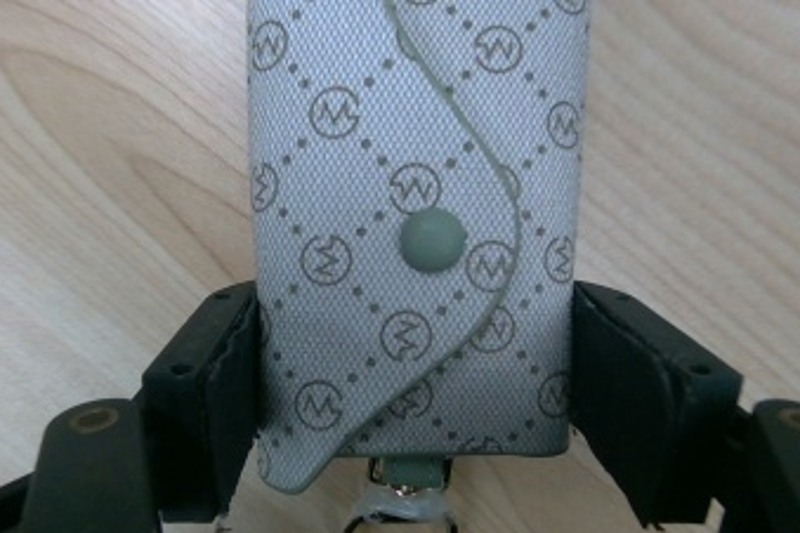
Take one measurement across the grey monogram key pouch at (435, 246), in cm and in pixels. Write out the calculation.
Actual size ~ 4.9 cm
Edges: (256, 246), (572, 246)
Size in pixels = 572 - 256 = 316 px
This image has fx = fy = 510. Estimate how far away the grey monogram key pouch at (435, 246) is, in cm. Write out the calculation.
Distance from the camera = focal length * actual size / size in pixels = 510 * 4.9 / 316 = 7.9 cm
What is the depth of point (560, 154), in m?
0.08
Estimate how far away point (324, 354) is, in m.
0.08
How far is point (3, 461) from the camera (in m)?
0.13
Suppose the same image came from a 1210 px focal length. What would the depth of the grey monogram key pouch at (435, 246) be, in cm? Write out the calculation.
Distance from the camera = focal length * actual size / size in pixels = 1210 * 4.9 / 316 = 18.8 cm
